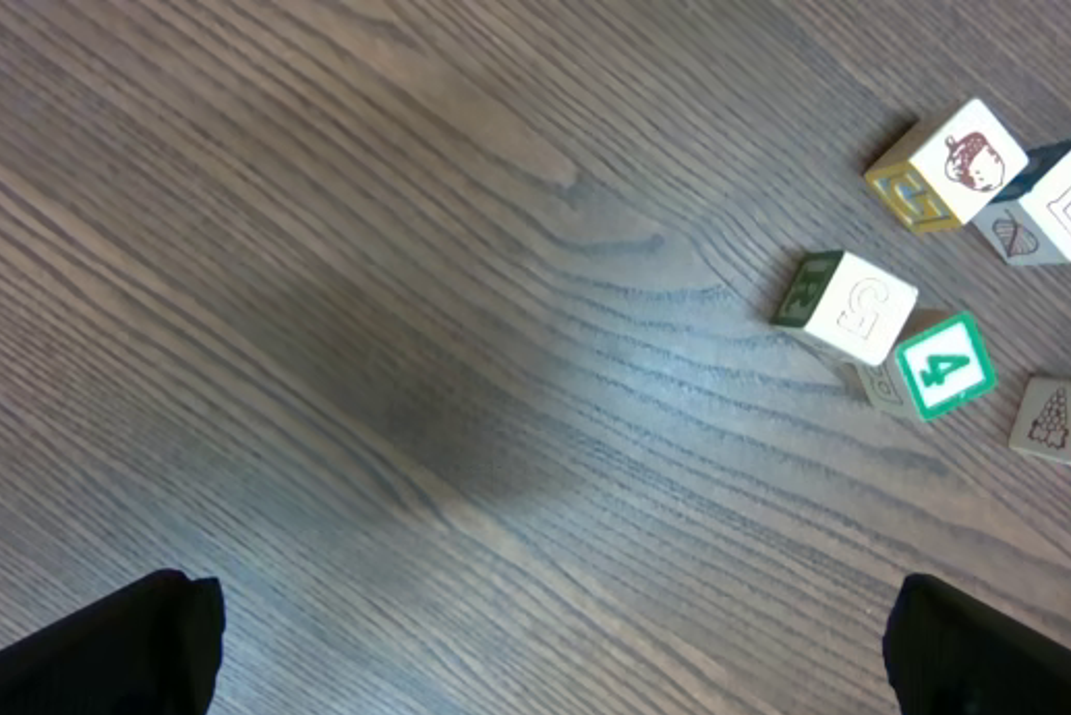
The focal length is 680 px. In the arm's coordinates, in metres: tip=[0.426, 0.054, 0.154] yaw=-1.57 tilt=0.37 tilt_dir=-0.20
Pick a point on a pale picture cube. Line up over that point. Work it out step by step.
Pale picture cube: pixel (1067, 199)
Going straight down, the gripper lands at: (492, 426)
Error right in the picture ≈ 0.193 m
Error up in the picture ≈ 0.083 m
Picture right, in the arm's axes = (cos(yaw), sin(yaw)) = (cos(-1.57), sin(-1.57)) = (0.001, -1.000)
Picture up, in the arm's axes = (-sin(yaw), cos(yaw)) = (1.000, 0.001)
Move = error right * picture right + error up * picture up = 0.193 * (0.001, -1.000) + 0.083 * (1.000, 0.001) = (0.083, -0.193) m
Goal = tip + move = (0.426, 0.054) + (0.083, -0.193) = (0.509, -0.139) m
Distance to move = sqrt(0.083^2 + (-0.193)^2) = 0.210 m
Already lined up (within 0.02 m)? 0.210 >= 0.02, so no
